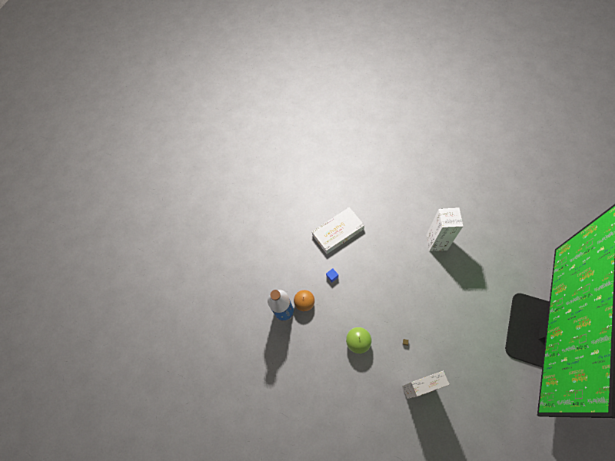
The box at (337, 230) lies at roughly 142.6 cm from the camera.
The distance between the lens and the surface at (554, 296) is 119.2 cm.
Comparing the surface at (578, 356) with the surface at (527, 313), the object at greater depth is the surface at (527, 313).
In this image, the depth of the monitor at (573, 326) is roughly 103.6 cm.
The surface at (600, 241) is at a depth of 102.7 cm.
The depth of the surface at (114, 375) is 130.1 cm.
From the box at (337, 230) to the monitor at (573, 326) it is 75.8 cm.
